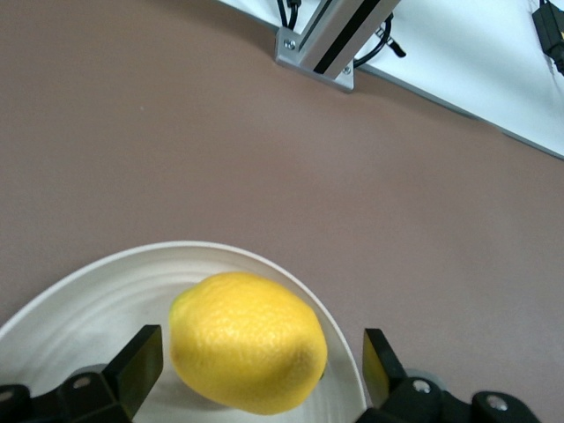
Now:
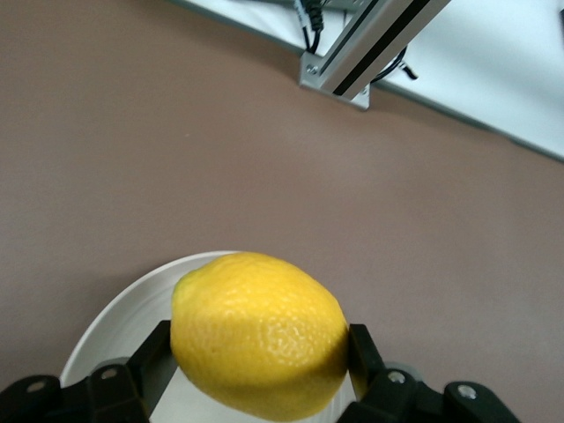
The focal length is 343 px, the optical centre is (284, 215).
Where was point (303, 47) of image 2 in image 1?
[279, 24]
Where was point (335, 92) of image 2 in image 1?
[316, 70]
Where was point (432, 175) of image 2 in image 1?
[424, 163]
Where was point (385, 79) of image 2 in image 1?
[369, 64]
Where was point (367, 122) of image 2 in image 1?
[354, 105]
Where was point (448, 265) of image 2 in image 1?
[450, 260]
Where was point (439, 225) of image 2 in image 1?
[436, 216]
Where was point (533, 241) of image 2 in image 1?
[533, 234]
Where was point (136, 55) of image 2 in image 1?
[81, 16]
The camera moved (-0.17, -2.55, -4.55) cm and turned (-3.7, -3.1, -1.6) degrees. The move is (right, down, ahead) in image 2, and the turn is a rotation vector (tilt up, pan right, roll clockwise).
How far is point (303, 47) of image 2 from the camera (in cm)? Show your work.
Same point in image 1: (279, 24)
Lens distortion: small
With the camera's turn undone = (279, 24) rotated by (3.7, 3.1, 1.6) degrees = (304, -6)
Shift in y = -6 - 47 = -53 px
Pixels from centre = -6 - 215 = -221 px
Depth = (focal length · move down - pixels from centre · move ahead) / shift = (343 · (-2.55) - (-221) · (-4.55)) / (-53) = (-874.65 - 1005.55) / (-53) = -1880.2 / (-53) = 35.5 cm
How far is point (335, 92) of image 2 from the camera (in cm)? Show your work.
Same point in image 1: (316, 70)
Lens distortion: small
With the camera's turn undone = (316, 70) rotated by (3.7, 3.1, 1.6) degrees = (341, 43)
Shift in y = 43 - 92 = -49 px
Pixels from centre = 43 - 215 = -172 px
Depth = (focal length · move down - pixels from centre · move ahead) / shift = (343 · (-2.55) - (-172) · (-4.55)) / (-49) = (-874.65 - 782.6) / (-49) = -1657.25 / (-49) = 33.8 cm
